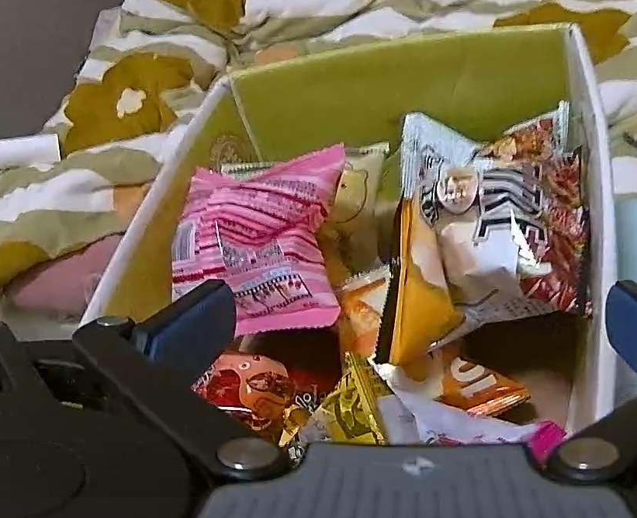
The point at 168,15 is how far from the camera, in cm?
approx. 113.8 centimetres
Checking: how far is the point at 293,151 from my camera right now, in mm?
approx. 419 millimetres
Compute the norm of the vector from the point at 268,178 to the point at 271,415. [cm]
approx. 12.5 centimetres
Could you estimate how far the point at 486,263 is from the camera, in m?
approx. 0.241 metres
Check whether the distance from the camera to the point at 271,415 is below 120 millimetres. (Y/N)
N
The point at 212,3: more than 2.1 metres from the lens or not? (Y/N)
N
